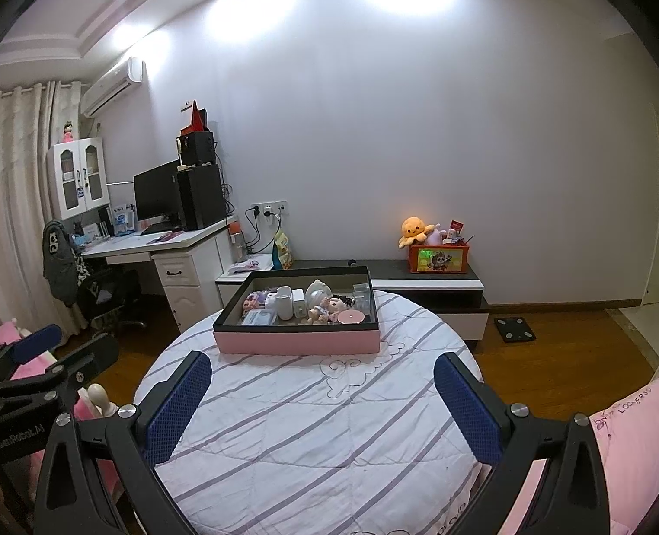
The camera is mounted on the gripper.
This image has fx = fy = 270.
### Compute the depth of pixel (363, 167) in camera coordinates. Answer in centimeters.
~146.2cm.

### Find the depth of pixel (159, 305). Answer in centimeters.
~208.2cm.

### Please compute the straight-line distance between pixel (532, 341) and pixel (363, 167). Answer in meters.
~1.515m.

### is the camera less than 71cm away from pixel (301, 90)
No.

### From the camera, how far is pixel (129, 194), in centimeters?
~181.0cm.

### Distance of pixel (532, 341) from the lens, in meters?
~1.287m.

